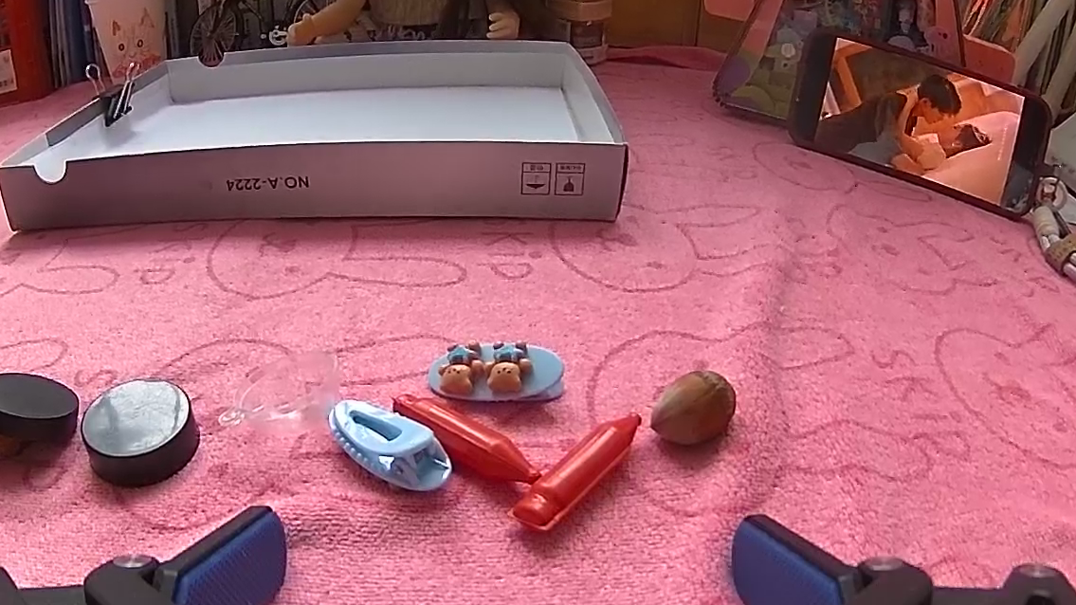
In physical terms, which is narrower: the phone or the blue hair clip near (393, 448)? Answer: The blue hair clip
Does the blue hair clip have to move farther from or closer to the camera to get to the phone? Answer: Farther
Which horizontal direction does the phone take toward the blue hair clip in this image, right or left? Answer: Left
